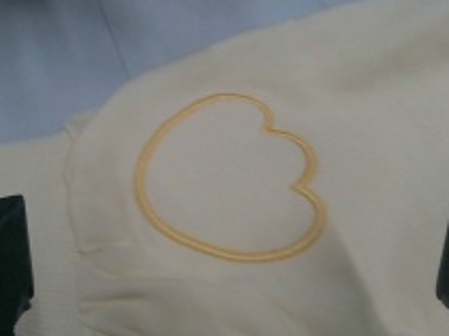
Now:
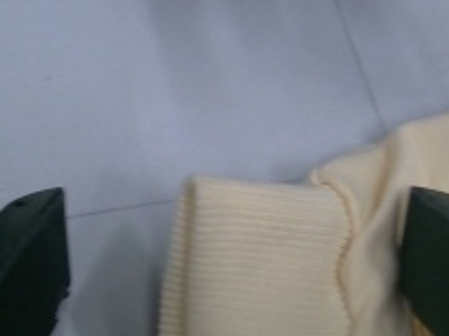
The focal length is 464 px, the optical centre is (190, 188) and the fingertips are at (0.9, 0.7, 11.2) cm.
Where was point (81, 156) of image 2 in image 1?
out of view
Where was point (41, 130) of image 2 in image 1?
out of view
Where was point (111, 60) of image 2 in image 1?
out of view
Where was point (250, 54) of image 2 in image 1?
[49, 69]
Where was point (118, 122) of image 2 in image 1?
out of view
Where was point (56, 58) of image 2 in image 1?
out of view
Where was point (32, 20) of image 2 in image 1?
out of view
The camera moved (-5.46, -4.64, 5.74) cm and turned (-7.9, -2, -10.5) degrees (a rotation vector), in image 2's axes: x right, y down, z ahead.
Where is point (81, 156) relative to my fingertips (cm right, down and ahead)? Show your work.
Same point in image 1: out of view, so can't triangulate
Depth by eye ≈ 12.0 cm
Right of the camera = (x − centre x) × depth ÷ focal length = (81 − 190) × 12.0 ÷ 464 = -2.8 cm
Down from the camera = (y − centre y) × depth ÷ focal length = (156 − 188) × 12.0 ÷ 464 = -0.8 cm
Offset = (right, down, depth) − fingertips = (-2.8, -0.8, 12.0) − (0.9, 0.7, 11.2) = (-3.7, -1.5, 0.8) cm
Would the fingertips close on that exact spot? maybe
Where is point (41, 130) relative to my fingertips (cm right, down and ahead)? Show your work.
Same point in image 1: out of view, so can't triangulate
Depth by eye ≈ 12.3 cm
Right of the camera = (x − centre x) × depth ÷ focal length = (41 − 190) × 12.3 ÷ 464 = -3.9 cm
Down from the camera = (y − centre y) × depth ÷ focal length = (130 − 188) × 12.3 ÷ 464 = -1.5 cm
Offset = (right, down, depth) − fingertips = (-3.9, -1.5, 12.3) − (0.9, 0.7, 11.2) = (-4.8, -2.2, 1.1) cm
Would the fingertips close on that exact spot? no
